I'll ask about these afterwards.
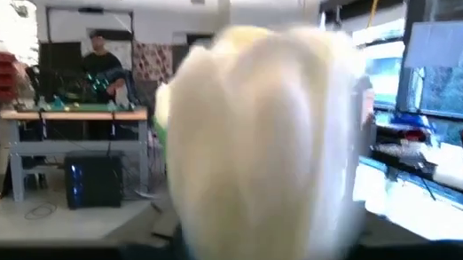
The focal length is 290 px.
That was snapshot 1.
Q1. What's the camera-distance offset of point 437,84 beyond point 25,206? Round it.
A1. 0.7 meters

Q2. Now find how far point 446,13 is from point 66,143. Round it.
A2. 4.0 meters

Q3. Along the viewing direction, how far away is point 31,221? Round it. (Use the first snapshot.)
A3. 2.2 meters

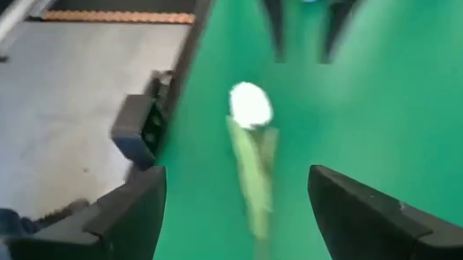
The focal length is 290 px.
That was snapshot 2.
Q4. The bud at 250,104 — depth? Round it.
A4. 0.3 meters

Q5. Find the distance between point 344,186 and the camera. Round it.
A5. 0.1 meters

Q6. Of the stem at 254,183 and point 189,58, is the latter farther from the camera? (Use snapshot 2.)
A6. Yes

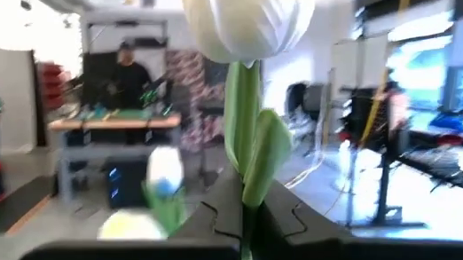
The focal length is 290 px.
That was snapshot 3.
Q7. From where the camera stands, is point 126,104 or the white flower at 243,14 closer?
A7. The white flower at 243,14

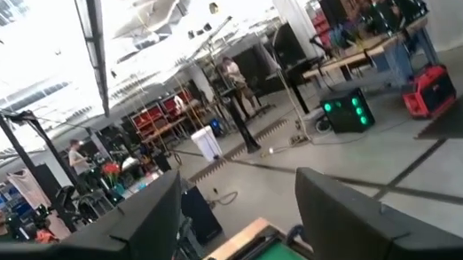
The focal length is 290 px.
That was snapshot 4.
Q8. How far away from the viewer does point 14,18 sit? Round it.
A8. 2.0 meters

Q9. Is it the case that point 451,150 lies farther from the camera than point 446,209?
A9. Yes

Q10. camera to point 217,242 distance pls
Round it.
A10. 2.7 meters

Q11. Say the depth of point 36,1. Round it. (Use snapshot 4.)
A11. 2.1 meters

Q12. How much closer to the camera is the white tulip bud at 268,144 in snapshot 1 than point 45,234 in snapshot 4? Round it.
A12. 2.3 meters

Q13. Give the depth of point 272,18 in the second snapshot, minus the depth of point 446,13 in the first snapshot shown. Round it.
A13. -2.8 meters

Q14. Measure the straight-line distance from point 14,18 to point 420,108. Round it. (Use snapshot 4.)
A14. 3.7 meters

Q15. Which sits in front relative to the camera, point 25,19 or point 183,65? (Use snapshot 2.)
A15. Point 183,65

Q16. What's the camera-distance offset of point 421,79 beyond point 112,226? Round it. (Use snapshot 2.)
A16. 0.3 meters

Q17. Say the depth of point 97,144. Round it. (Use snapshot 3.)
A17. 2.9 meters

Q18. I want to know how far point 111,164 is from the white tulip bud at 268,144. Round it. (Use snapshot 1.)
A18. 2.7 meters

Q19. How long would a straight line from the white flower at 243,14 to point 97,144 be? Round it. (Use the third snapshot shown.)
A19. 3.1 meters

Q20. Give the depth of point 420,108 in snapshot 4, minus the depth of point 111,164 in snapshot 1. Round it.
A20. 0.5 meters

